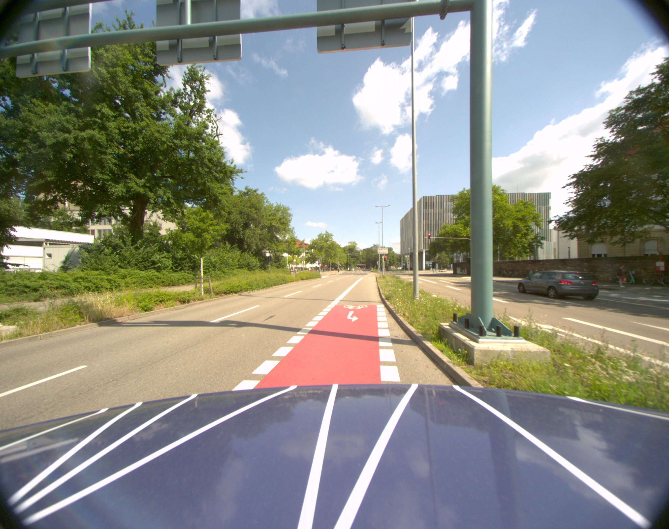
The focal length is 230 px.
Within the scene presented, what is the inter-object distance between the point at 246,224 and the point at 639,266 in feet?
125

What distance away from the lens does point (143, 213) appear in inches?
723

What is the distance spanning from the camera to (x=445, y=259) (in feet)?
235

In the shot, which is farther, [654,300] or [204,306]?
[654,300]

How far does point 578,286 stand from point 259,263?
2923 centimetres

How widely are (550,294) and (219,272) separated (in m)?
24.8

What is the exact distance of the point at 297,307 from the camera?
394 inches

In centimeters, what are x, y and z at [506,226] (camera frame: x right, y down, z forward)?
(2534, -606, 3500)

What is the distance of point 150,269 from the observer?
15806mm

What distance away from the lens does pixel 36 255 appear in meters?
38.1

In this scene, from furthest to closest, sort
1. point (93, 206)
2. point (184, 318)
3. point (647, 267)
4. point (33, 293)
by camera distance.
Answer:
point (647, 267)
point (93, 206)
point (33, 293)
point (184, 318)

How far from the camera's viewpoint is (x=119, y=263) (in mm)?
14496

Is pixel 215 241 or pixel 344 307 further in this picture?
pixel 215 241

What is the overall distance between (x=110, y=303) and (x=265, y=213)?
79.7 ft

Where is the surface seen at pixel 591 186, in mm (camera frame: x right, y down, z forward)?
(19273, -6090, 17697)

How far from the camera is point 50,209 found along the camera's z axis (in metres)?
17.6

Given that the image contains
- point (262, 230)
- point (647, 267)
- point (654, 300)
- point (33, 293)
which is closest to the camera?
point (33, 293)

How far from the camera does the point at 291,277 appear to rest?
2342cm

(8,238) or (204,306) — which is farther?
(8,238)

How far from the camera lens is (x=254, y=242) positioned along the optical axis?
28735mm

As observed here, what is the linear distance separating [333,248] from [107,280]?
59.2 m

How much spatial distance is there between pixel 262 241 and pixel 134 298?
23868mm

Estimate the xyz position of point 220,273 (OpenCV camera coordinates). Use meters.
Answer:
(-10.91, 0.61, 22.30)
